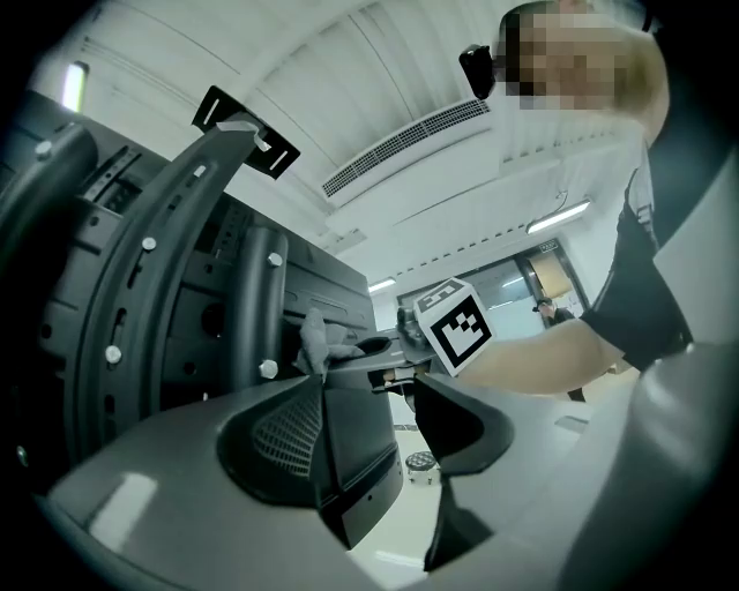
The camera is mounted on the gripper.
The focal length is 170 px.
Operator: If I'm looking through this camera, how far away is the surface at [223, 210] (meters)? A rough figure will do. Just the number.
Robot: 0.24
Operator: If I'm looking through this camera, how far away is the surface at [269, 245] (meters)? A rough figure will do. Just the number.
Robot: 0.15
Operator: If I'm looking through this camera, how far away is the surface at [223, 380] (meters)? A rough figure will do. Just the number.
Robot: 0.10
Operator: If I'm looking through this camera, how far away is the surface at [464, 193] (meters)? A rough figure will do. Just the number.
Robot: 1.49
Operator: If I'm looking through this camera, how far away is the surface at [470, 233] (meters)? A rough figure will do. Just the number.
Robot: 2.56
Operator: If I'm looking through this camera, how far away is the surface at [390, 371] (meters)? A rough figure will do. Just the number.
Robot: 0.16
